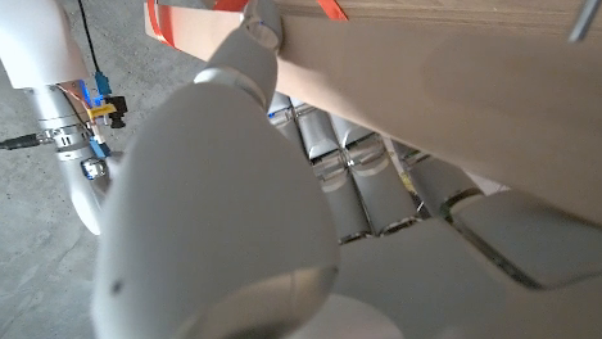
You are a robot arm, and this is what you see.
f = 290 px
Input: How far away does the spot at pixel x=78, y=294 sit from the point where this was shot? Tell me briefly.
Output: Looks like 1.026 m.
Input: How far away does the spot at pixel x=93, y=34 sit from the point where this was shot? Tell me briefly.
Output: Looks like 0.784 m.
Input: How far away does the spot at pixel x=59, y=338 sit from the point where this was shot? Tell me briefly.
Output: Looks like 1.041 m.
Input: How far away does the spot at pixel x=35, y=127 sit from the point where this was shot? Tell me briefly.
Output: Looks like 0.780 m.
Input: How far away does the spot at pixel x=333, y=1 sit from the point where this was shot? Tell me briefly.
Output: Looks like 0.477 m.
Input: How far away does the spot at pixel x=121, y=18 sit from the point where this was shot? Tell me briefly.
Output: Looks like 0.811 m.
Input: Compute the norm of the vector from the spot at pixel x=333, y=1 to the spot at pixel x=113, y=58. Tell me briefly.
Output: Estimated: 0.707 m.
